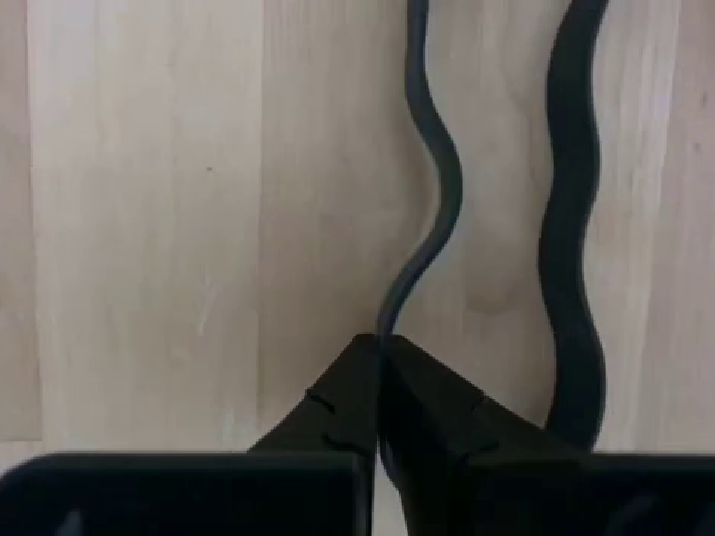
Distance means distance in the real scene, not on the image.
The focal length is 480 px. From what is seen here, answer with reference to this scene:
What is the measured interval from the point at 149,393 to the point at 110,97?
0.060 meters

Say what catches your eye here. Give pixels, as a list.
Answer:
- dark grey band (401, 298)

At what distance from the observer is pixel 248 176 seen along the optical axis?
0.321 ft

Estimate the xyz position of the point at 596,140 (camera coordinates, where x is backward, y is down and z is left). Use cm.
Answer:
(-10.8, -2.8, -5.2)

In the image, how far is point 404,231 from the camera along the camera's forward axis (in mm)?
105

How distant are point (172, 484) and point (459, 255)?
0.277 ft

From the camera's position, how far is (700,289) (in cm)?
12.1

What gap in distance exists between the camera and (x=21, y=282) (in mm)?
92

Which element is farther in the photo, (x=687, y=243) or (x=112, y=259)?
(x=687, y=243)

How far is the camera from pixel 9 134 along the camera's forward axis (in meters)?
0.089

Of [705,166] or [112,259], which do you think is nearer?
[112,259]

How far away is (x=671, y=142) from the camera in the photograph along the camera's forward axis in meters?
0.115

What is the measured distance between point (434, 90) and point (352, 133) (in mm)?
20

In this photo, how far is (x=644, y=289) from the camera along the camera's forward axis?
0.118 meters

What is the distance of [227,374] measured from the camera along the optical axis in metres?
0.101

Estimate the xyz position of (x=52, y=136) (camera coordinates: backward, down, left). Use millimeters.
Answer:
(-90, -26, 59)

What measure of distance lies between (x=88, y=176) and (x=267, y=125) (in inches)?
1.45
